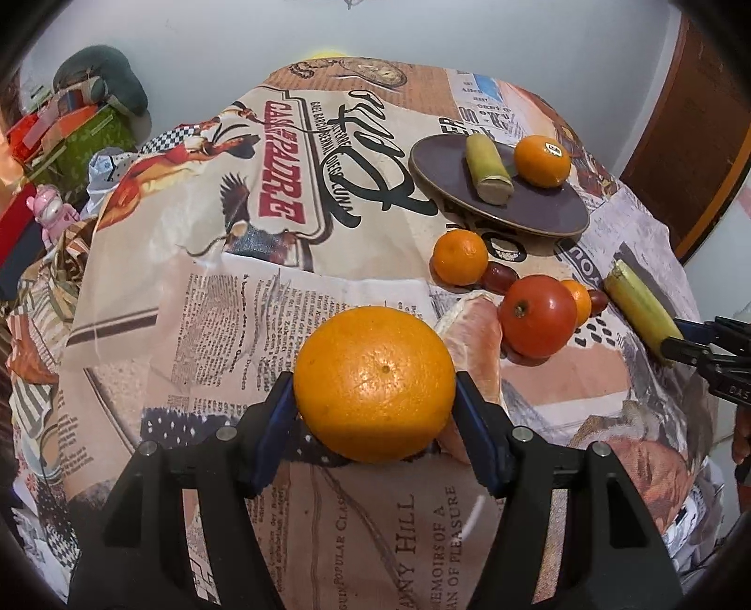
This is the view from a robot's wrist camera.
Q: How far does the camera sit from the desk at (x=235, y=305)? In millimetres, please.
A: ~155 mm.
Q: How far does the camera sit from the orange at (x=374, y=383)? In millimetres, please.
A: ~91 mm.
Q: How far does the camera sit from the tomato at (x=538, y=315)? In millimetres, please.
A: ~136 mm.
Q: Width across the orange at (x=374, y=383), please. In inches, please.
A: ~2.3 in.
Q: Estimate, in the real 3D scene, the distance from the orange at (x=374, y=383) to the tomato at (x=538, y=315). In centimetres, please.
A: ~10.0 cm.
